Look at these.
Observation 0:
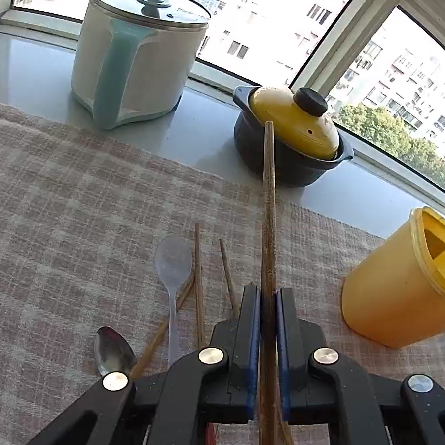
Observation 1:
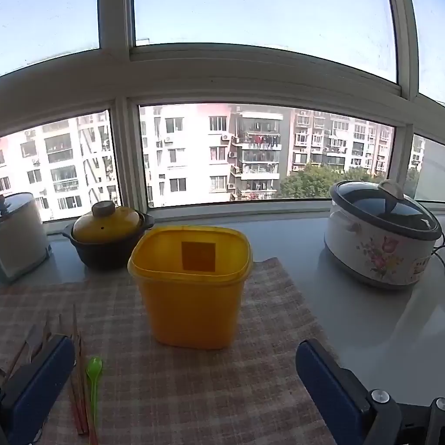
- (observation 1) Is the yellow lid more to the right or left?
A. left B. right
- A
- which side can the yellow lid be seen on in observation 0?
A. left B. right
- B
